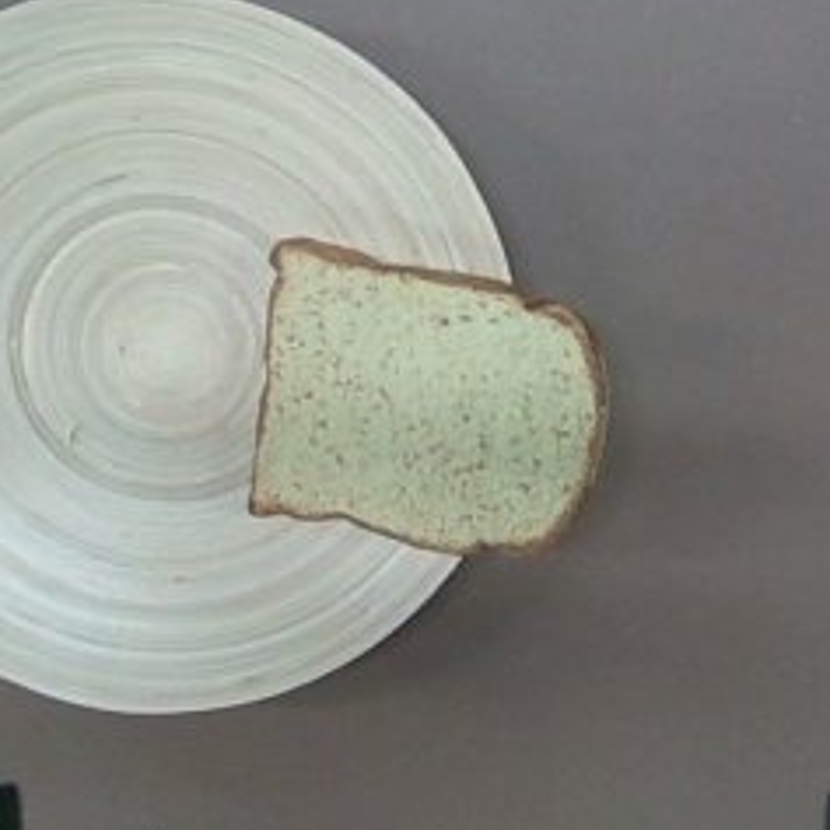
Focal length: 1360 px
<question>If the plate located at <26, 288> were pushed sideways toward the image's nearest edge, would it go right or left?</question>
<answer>left</answer>
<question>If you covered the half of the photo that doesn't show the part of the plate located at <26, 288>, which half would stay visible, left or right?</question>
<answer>left</answer>
